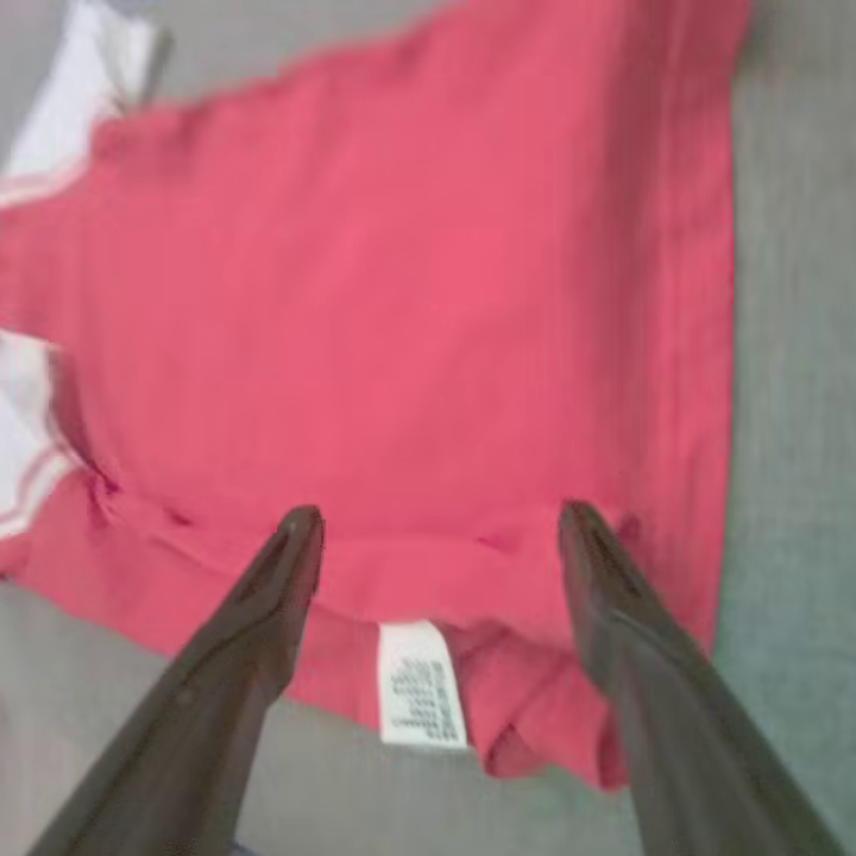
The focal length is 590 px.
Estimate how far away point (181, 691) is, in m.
0.069
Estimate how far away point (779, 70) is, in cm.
13.9
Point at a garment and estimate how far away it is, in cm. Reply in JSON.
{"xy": [382, 297], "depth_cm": 19.2}
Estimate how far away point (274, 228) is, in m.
0.219
